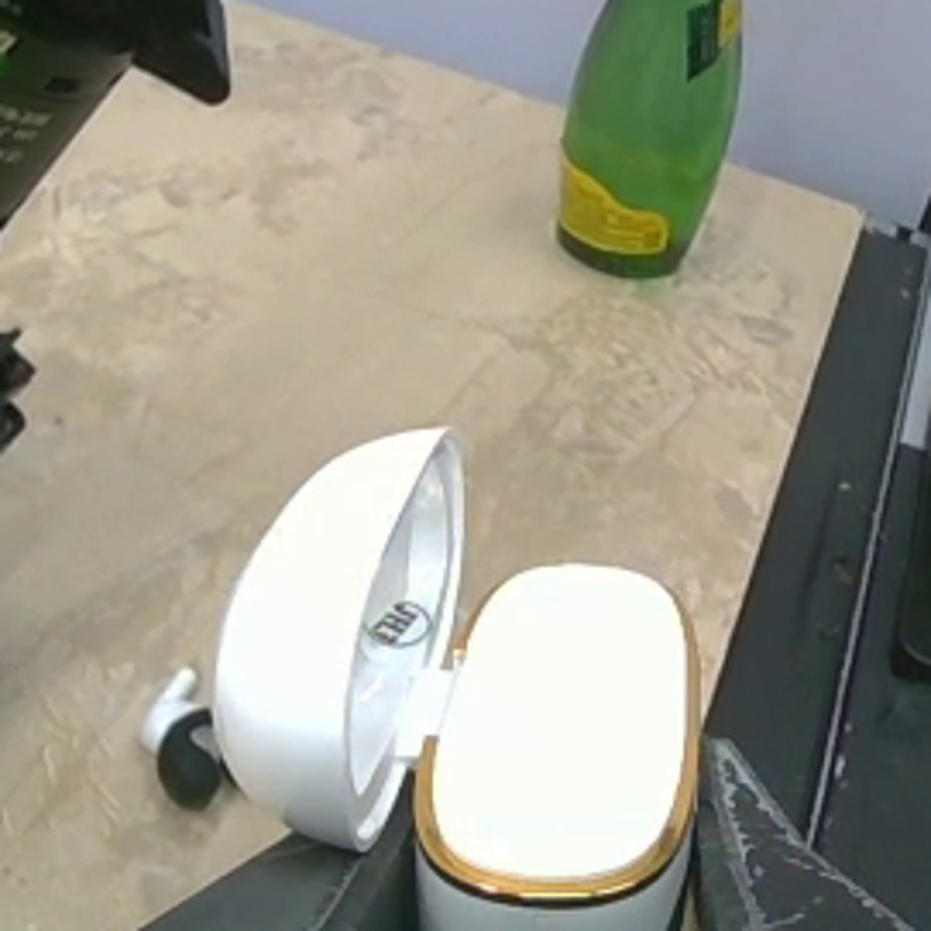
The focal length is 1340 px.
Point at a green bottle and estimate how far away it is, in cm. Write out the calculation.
Location: (654, 108)
Endpoints: (604, 17), (739, 44)
Size in the image = √((739 − 604)² + (44 − 17)²) = 138 px
True size ≈ 5.4 cm
Distance = focal length × true size / size in the image = 1340 × 5.4 / 138 = 52.4 cm
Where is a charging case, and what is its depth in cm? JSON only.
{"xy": [544, 726], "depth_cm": 11.4}
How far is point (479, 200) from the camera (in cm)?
60.2
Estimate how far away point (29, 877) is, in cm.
30.9
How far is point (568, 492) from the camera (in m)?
0.46
